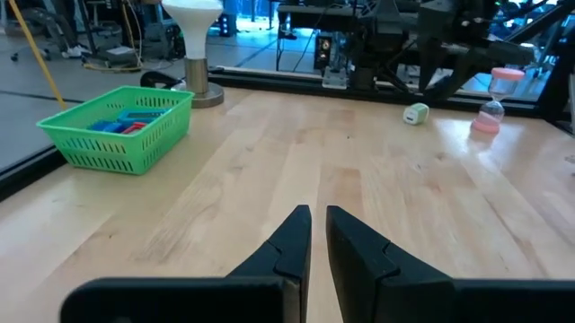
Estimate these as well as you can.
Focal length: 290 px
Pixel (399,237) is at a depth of 0.263 m.
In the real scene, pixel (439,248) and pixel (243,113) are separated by 0.363 m, point to point.
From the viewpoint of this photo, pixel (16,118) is 2.295 m away.
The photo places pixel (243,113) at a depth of 0.500 m.
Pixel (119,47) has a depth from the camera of 3.604 m.
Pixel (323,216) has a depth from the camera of 0.282 m.
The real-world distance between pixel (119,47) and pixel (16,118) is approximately 1.714 m.
